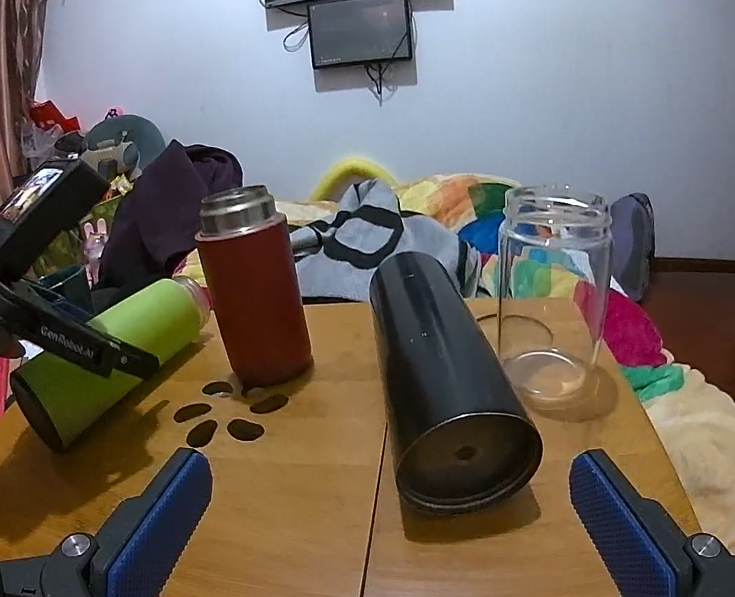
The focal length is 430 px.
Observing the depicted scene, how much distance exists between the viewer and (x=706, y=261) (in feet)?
5.92

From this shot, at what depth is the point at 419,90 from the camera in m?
1.65

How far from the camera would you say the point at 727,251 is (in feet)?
5.73

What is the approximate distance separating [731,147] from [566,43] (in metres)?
1.06

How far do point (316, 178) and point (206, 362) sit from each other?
1.67 meters

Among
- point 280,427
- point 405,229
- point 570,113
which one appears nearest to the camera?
point 280,427

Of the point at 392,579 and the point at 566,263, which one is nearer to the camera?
the point at 392,579

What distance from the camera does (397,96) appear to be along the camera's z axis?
167.6 cm

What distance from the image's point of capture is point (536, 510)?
0.17m

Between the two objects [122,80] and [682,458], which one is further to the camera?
[122,80]

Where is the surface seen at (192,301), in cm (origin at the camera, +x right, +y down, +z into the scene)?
(-15.0, 0.1, 34.4)

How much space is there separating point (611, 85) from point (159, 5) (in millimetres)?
2117

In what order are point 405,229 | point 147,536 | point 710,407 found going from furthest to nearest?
point 405,229
point 710,407
point 147,536

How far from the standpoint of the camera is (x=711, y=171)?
5.202 feet

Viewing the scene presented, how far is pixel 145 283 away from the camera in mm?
829

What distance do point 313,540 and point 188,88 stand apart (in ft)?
6.77

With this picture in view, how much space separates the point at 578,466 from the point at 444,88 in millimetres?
1822

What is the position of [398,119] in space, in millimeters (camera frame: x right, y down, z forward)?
(125, -772, 1726)

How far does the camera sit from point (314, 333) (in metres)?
0.35

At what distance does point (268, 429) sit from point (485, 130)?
175.7 cm

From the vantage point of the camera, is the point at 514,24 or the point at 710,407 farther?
the point at 514,24

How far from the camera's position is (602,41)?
142.0cm

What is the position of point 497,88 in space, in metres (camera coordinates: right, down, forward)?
(0.537, -0.906, 1.607)
